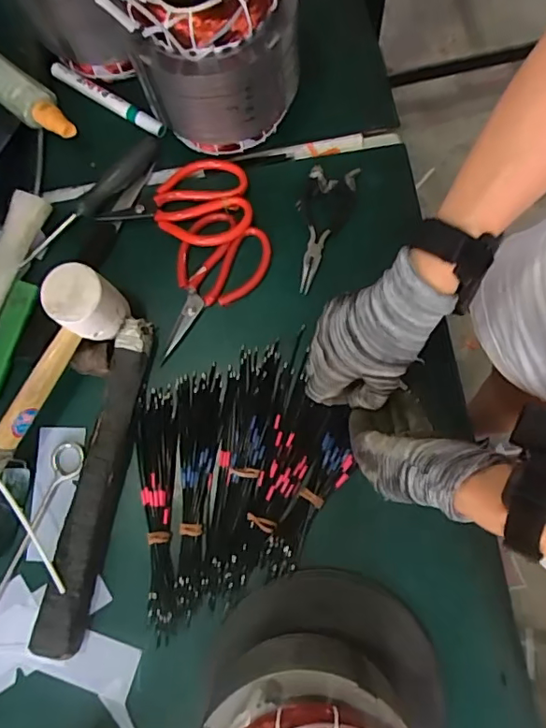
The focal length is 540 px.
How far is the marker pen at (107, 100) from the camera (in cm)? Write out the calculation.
Opposite edges: (51, 66), (164, 133)
Real size across the line of sight ≈ 13.6 cm
Size in the image = √((164 - 51)² + (133 - 66)²) = 131 px
Distance = focal length × real size / size in the image = 540 × 13.6 / 131 = 56.1 cm
